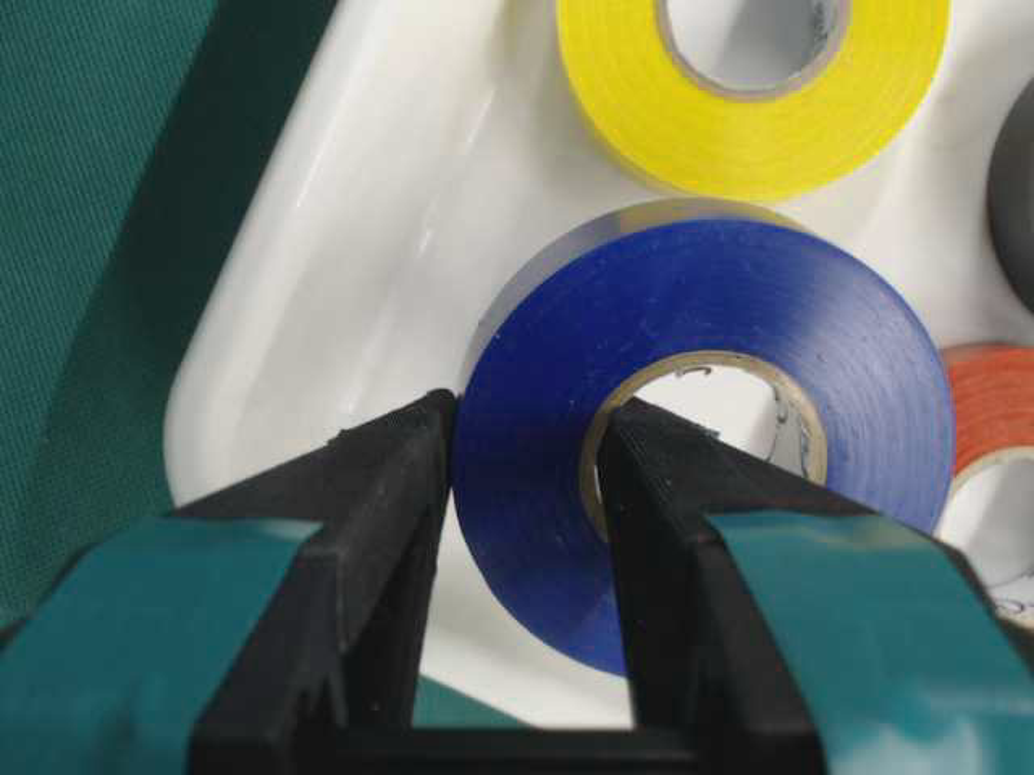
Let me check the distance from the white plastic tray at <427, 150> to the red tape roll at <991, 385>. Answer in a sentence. Taking depth into account, the white plastic tray at <427, 150> and the red tape roll at <991, 385> are 121 millimetres apart.
